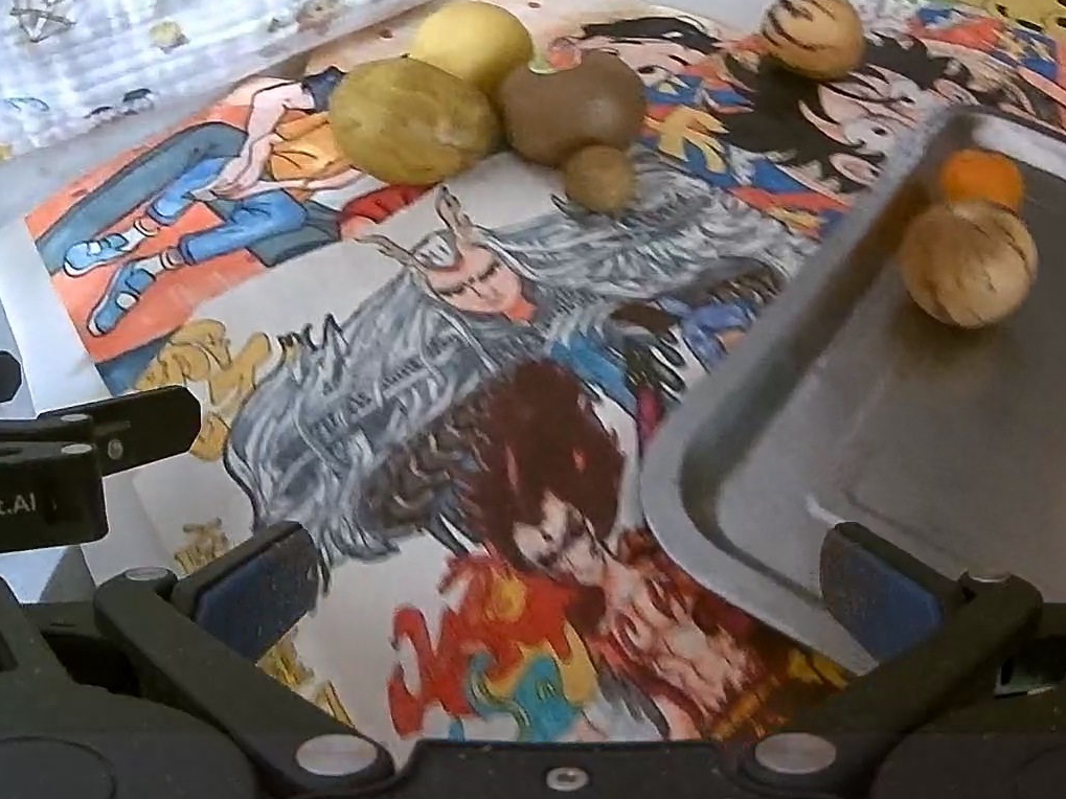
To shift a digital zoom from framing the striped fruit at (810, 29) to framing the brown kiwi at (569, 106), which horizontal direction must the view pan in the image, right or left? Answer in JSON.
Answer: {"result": "left"}
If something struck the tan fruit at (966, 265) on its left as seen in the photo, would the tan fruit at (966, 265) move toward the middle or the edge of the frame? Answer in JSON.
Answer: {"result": "the edge"}
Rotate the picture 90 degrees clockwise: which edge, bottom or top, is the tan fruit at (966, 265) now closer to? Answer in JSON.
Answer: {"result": "bottom"}
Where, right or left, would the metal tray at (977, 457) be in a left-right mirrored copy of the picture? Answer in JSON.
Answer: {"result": "left"}
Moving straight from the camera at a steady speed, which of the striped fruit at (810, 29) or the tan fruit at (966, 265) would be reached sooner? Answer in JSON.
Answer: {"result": "the tan fruit"}
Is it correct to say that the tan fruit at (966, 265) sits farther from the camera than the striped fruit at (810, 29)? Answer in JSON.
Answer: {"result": "no"}
